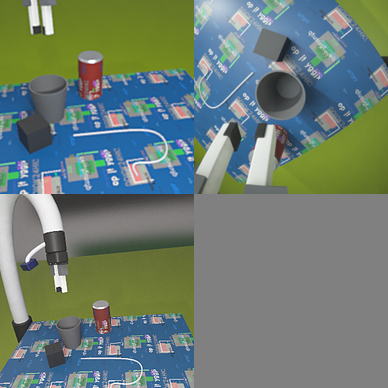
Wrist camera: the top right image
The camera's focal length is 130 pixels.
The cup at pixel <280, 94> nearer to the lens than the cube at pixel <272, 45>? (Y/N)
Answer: N.
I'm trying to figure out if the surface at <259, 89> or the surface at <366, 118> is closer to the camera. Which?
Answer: The surface at <259, 89>.
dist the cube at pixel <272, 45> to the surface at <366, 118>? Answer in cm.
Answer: Approx. 130.2 cm.
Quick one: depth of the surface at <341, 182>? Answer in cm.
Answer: Approx. 148.5 cm.
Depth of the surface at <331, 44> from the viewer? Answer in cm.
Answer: Approx. 28.4 cm.
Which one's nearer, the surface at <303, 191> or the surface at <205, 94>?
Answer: The surface at <205, 94>.
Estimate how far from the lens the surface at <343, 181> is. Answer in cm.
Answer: Approx. 147.4 cm.
